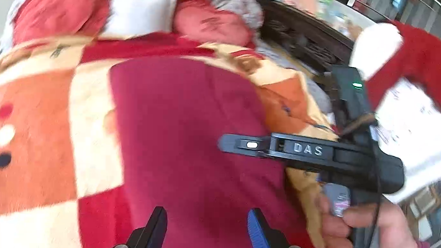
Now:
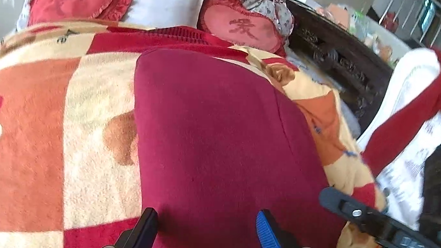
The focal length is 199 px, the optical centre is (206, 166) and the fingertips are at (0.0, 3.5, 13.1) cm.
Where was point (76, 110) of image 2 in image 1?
[80, 107]
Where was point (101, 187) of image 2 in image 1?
[106, 163]
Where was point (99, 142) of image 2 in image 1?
[101, 130]
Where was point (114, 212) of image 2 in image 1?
[117, 180]
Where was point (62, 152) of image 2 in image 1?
[72, 140]
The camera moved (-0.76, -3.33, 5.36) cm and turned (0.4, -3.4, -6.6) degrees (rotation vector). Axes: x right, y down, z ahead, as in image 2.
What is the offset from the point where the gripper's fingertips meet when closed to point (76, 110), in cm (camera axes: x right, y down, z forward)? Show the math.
Same point in image 1: (80, 107)
Lens distortion: too large to triangulate
Depth: about 17.3 cm
Right of the camera: about -13.8 cm
Down from the camera: about -6.0 cm
Offset = (right, down, depth) - fingertips = (-13.8, -6.0, 17.3) - (0.0, 3.5, 13.1) = (-13.8, -9.5, 4.2) cm
If I closed now, would that point be between the fingertips? no
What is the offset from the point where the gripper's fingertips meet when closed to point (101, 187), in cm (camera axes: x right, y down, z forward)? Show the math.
Same point in image 1: (106, 163)
Lens distortion: too large to triangulate
Depth: about 15.6 cm
Right of the camera: about -9.2 cm
Down from the camera: about 1.9 cm
Offset = (right, down, depth) - fingertips = (-9.2, 1.9, 15.6) - (0.0, 3.5, 13.1) = (-9.2, -1.6, 2.5) cm
If I closed now, would that point be between the fingertips? no
